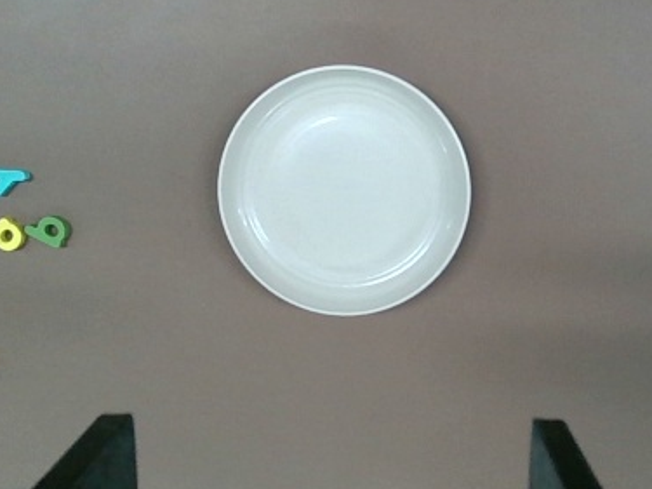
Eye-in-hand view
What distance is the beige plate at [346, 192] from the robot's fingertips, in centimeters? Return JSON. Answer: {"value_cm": 38.8}
